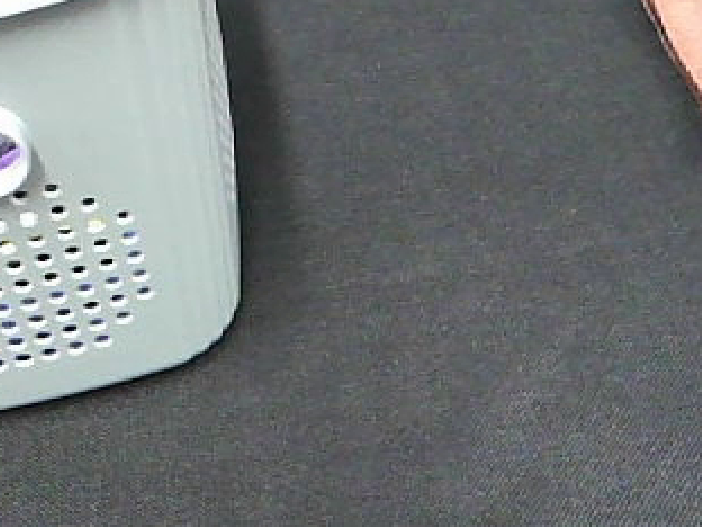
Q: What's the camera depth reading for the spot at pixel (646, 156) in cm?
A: 51.1 cm
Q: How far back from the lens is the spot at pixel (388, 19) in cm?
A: 59.2 cm
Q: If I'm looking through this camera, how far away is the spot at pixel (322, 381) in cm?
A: 43.2 cm
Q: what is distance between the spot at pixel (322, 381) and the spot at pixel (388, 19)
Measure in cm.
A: 23.8 cm
